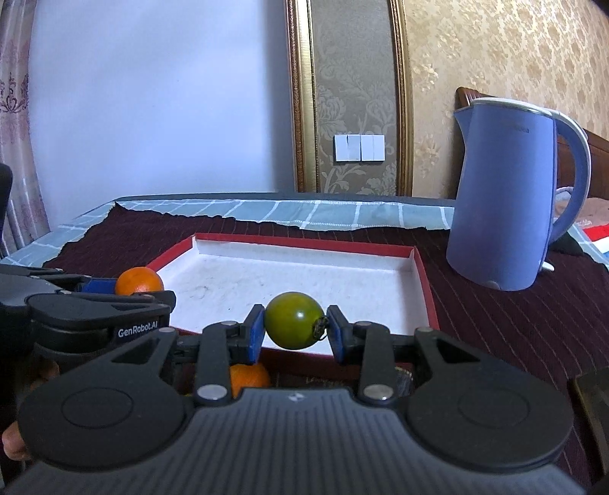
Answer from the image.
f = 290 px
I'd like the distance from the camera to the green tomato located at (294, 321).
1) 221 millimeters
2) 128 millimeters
2
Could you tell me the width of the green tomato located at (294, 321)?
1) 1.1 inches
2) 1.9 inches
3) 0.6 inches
1
